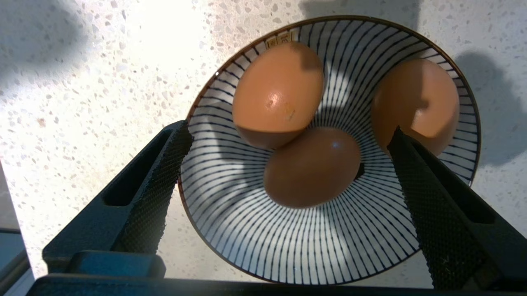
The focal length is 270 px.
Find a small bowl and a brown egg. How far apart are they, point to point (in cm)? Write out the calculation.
Small bowl: pixel (334, 243), depth ≈ 21.0 cm
Brown egg: pixel (280, 85), depth ≈ 12.2 cm
Difference across the image ≈ 11.4 cm
Depth difference = 21.0 − 12.2 = 8.8 cm
Distance = √(difference across the image² + depth difference²) = √(11.4² + 8.8²) = 14.4 cm
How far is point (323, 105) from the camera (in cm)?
17.2
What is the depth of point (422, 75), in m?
0.13
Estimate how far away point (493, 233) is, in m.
0.07
